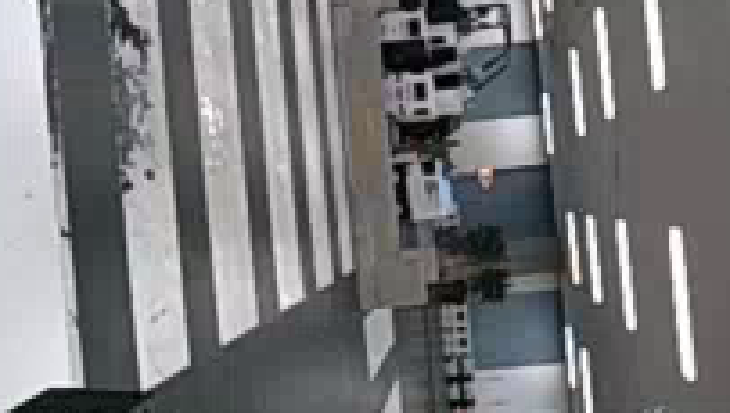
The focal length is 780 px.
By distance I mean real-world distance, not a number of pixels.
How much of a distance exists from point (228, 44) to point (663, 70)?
3.937m

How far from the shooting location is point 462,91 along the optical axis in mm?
10004

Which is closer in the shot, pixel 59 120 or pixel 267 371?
pixel 59 120

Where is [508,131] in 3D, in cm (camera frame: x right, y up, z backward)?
(241.1, 125.5, -1280.5)

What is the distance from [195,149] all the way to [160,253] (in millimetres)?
572

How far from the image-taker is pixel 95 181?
2291 millimetres

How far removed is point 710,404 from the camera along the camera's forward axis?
5656 mm

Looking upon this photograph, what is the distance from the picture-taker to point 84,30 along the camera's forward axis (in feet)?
7.560

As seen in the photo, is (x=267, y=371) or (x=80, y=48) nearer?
(x=80, y=48)

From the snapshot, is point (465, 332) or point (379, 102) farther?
point (465, 332)

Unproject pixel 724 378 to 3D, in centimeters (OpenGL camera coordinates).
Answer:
(251.8, -121.1, -526.4)

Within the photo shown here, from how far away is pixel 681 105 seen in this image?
5.679 meters

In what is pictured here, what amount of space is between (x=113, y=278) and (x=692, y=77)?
4.409 m

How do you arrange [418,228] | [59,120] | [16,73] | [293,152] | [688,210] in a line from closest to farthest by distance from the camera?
[16,73]
[59,120]
[293,152]
[688,210]
[418,228]

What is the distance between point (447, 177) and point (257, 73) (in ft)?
19.095

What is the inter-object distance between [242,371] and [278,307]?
70.1 centimetres

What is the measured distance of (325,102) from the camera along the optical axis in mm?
5951

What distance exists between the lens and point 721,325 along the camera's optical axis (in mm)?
5217

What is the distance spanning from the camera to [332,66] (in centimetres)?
634.1

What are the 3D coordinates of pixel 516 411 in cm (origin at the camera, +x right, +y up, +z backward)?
(257.5, -346.5, -1307.9)

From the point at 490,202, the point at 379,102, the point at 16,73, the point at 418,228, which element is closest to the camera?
the point at 16,73

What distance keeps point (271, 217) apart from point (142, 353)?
5.524 ft

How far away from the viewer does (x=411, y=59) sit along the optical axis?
30.810 feet
